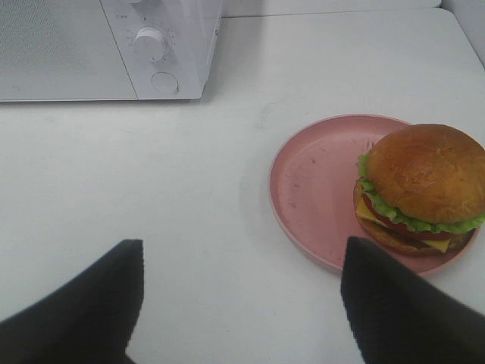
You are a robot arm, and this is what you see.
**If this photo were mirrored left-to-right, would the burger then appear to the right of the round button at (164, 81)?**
no

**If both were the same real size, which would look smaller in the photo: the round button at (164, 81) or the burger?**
the round button

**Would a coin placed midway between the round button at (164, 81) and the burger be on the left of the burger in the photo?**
yes

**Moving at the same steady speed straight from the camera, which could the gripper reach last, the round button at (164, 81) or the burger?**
the round button

